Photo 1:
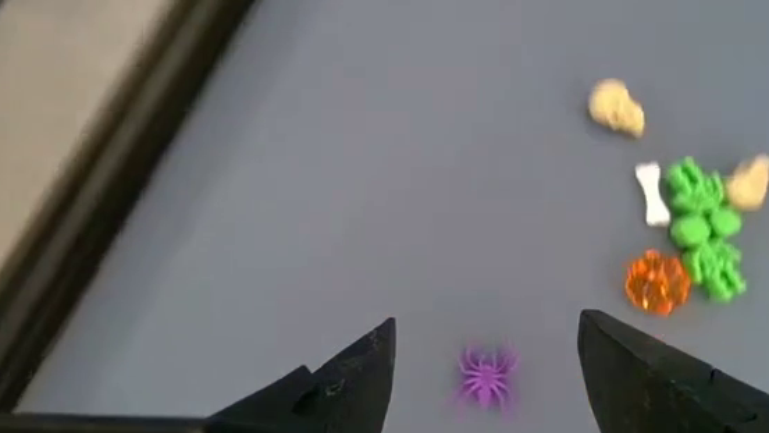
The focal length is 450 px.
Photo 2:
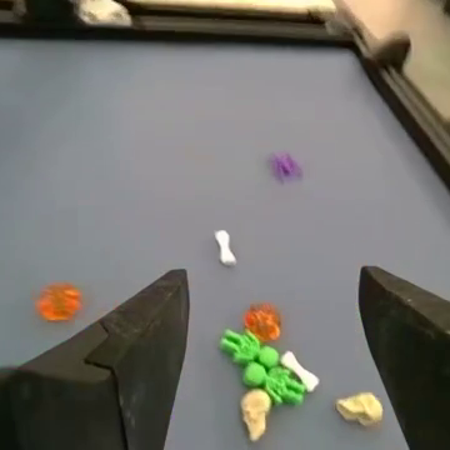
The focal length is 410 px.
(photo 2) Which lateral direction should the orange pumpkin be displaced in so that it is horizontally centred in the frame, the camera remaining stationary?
Right

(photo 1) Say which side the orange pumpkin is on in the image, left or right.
Right

